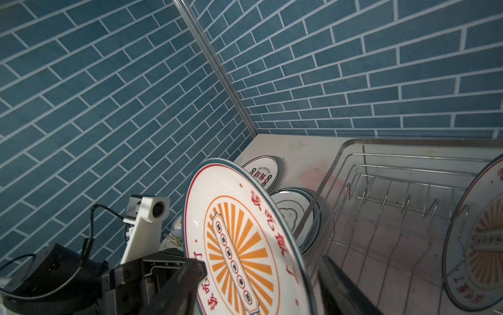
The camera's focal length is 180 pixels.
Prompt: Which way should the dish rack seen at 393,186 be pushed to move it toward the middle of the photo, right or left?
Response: left

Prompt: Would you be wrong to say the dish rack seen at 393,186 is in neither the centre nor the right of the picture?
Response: yes

